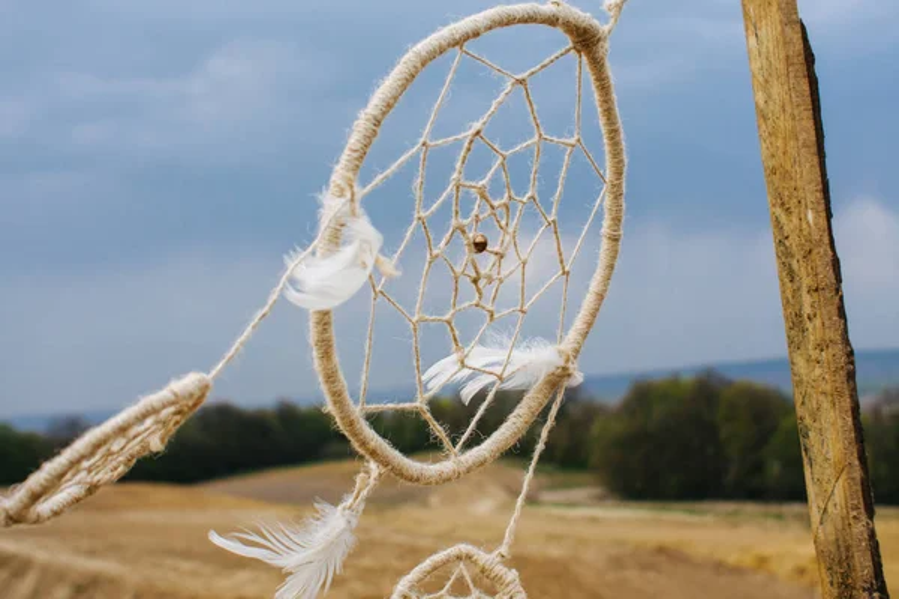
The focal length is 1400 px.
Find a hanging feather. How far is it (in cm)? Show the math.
Location: (493, 361)
Edges: (423, 376), (564, 360)
Size in pixels = √((564 - 423)² + (376 - 360)²) = 142 px
Actual size ≈ 7.5 cm
Distance = focal length × actual size / size in pixels = 1400 × 7.5 / 142 = 73.9 cm
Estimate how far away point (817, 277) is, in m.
0.701
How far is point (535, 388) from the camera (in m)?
0.749
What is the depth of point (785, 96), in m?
0.707
